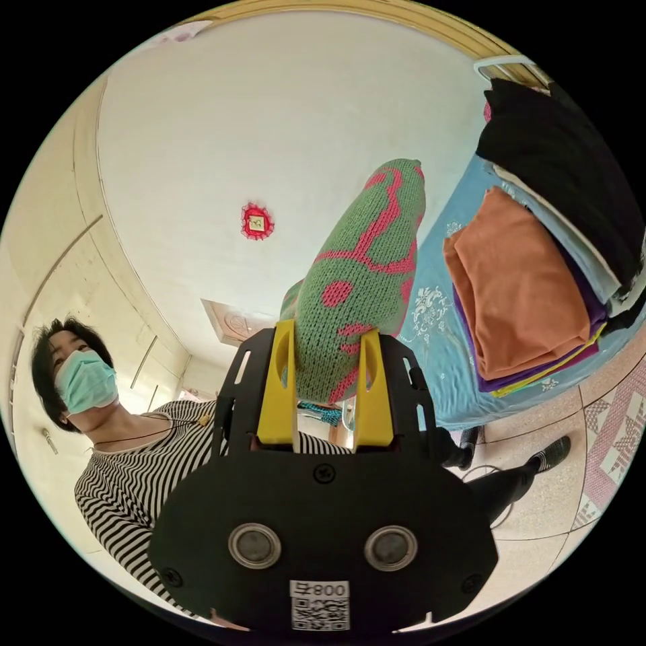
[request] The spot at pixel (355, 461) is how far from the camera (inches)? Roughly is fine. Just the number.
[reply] 2
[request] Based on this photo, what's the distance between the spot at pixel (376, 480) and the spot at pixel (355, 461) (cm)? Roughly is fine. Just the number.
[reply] 1
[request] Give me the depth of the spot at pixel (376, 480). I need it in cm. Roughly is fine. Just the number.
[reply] 4
